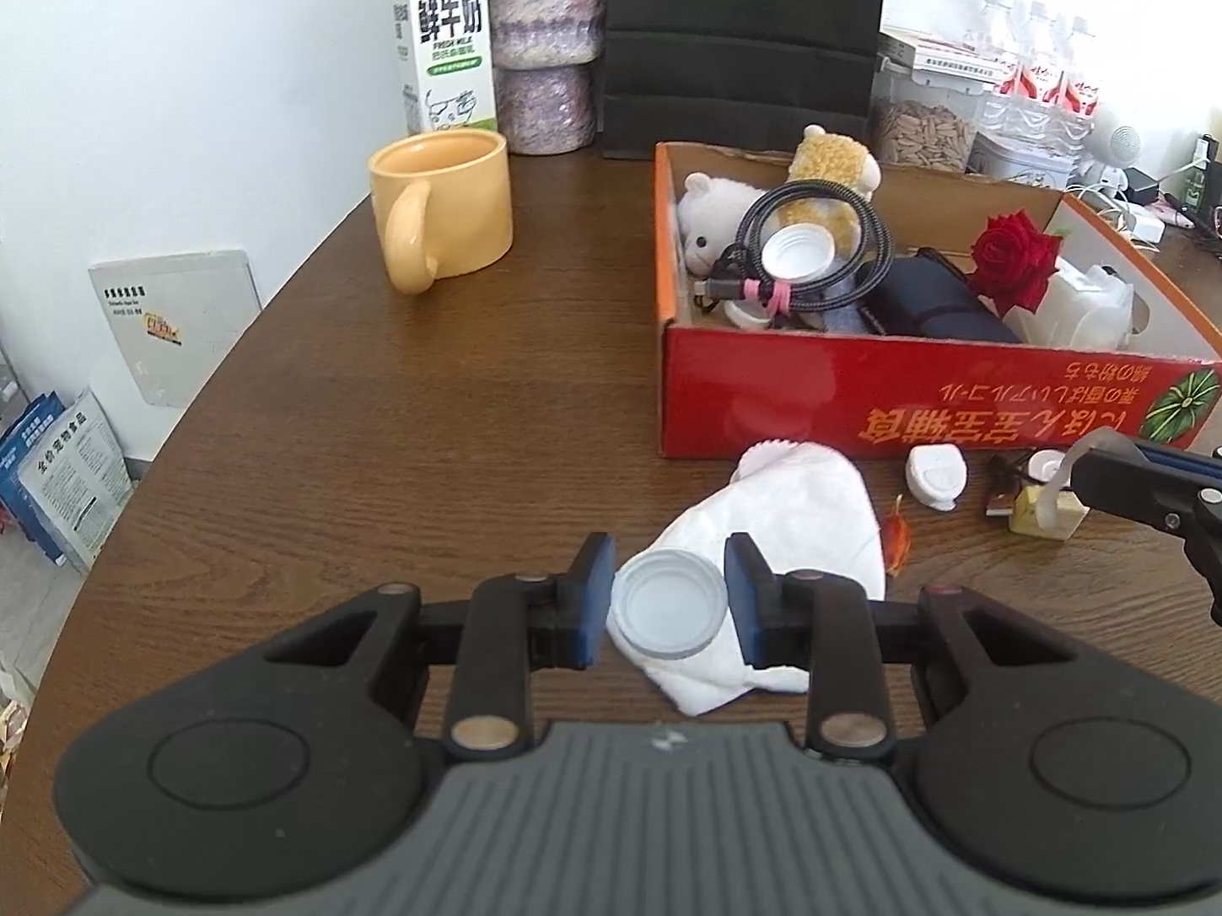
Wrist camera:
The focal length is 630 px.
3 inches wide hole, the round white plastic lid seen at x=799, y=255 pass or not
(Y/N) Y
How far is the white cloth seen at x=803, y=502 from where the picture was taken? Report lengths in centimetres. Around 23.2 centimetres
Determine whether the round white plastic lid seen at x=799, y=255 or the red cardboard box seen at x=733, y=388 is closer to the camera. The red cardboard box
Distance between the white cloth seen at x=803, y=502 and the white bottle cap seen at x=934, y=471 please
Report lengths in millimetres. Around 73 millimetres
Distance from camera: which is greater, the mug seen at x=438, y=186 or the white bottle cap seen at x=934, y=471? The mug
